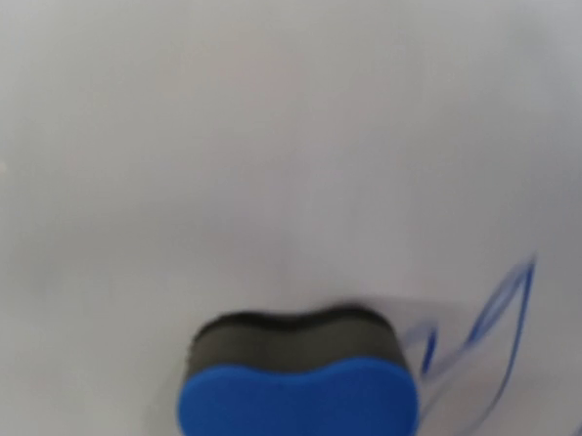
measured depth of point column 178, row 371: 8.9 cm.
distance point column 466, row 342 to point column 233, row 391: 5.3 cm.
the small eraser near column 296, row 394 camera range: 7.5 cm.
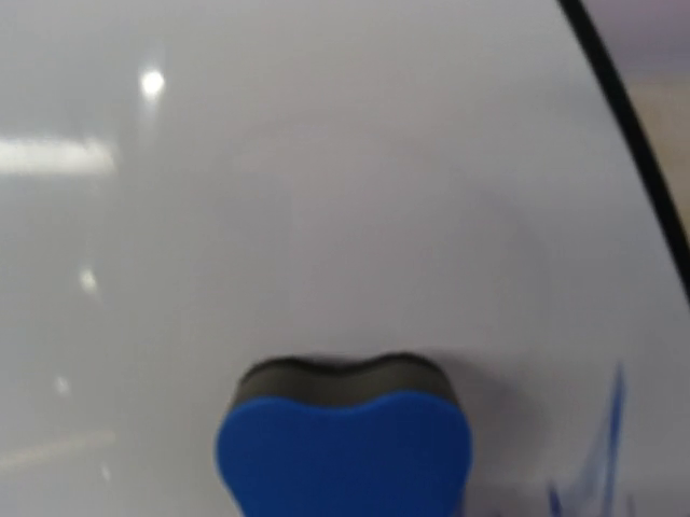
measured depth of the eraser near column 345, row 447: 8.0 cm.
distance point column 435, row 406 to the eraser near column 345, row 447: 1.5 cm.
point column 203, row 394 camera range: 9.8 cm.
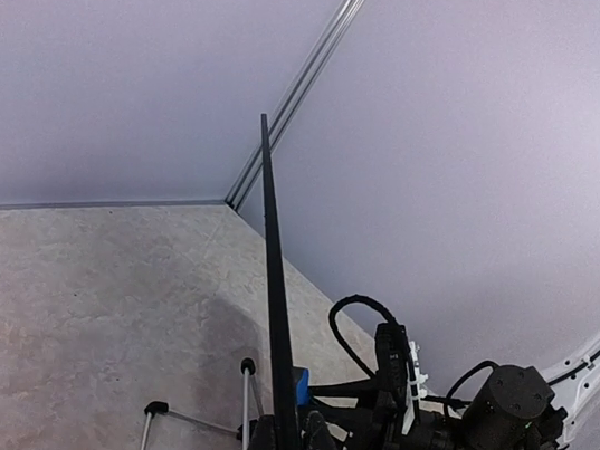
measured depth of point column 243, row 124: 80.6 cm.
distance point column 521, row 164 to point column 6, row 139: 82.8 cm.
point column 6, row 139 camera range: 42.1 cm.
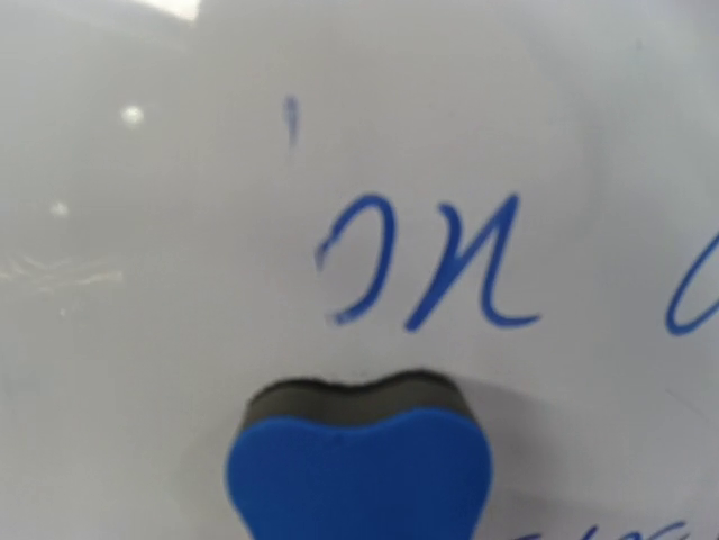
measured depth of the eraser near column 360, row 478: 8.4 cm.
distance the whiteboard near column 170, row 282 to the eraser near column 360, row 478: 4.3 cm.
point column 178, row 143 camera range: 8.3 cm.
